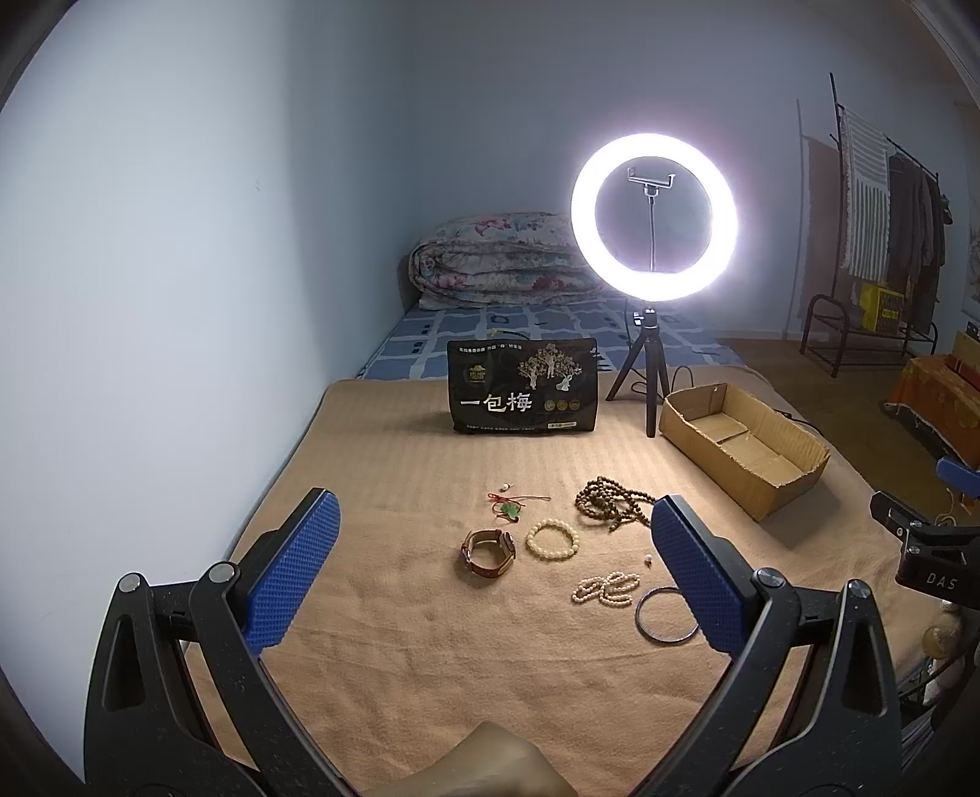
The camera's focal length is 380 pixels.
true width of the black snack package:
14.6 centimetres
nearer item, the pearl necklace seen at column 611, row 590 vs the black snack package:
the pearl necklace
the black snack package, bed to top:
13.3 centimetres
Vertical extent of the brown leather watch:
1.8 centimetres
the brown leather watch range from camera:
39.5 centimetres
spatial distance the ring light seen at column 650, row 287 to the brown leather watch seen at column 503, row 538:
42.1 centimetres
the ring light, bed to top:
45.5 centimetres
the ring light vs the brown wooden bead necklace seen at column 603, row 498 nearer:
the brown wooden bead necklace
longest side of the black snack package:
23.4 centimetres
